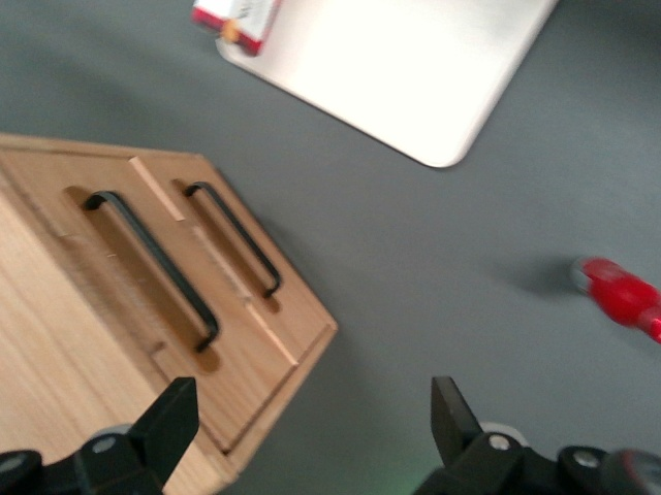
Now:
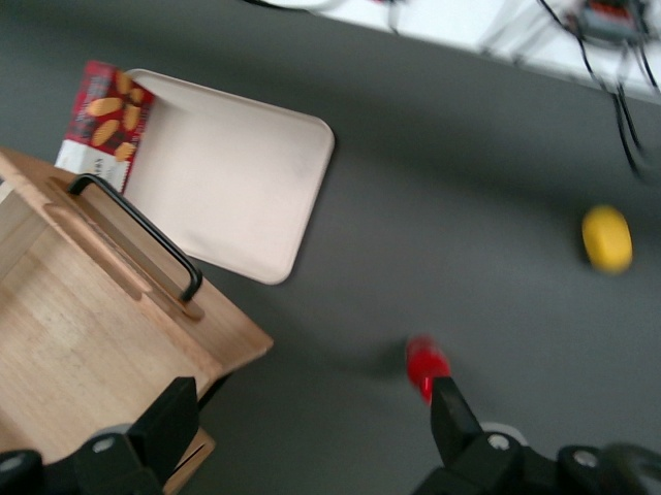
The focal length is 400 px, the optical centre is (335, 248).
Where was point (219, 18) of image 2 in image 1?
out of view
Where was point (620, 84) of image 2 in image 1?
out of view
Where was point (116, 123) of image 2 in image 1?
out of view
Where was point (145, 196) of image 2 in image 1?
[297, 36]
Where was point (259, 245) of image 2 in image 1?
[429, 118]
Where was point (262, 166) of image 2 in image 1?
[453, 14]
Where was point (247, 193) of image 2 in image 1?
[426, 49]
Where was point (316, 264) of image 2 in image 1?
[495, 152]
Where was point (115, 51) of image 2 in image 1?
out of view
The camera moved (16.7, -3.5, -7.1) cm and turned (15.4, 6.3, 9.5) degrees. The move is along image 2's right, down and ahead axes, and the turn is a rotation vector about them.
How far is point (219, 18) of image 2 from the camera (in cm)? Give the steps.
In image 1: out of view, so can't triangulate
Depth by eye ≈ 66.1 cm
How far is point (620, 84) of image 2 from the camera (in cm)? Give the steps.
In image 1: out of view, so can't triangulate
Depth by eye ≈ 58.1 cm
